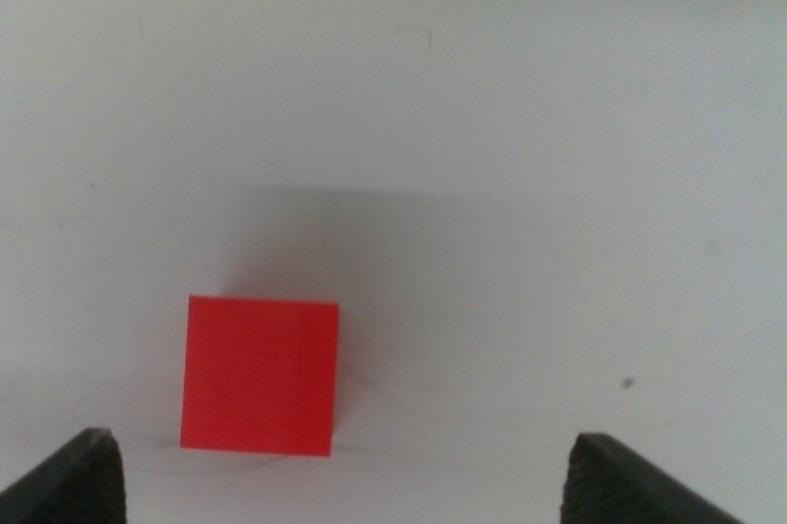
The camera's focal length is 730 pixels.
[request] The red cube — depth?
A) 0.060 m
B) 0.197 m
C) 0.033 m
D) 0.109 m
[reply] B)
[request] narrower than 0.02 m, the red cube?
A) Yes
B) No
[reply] B)
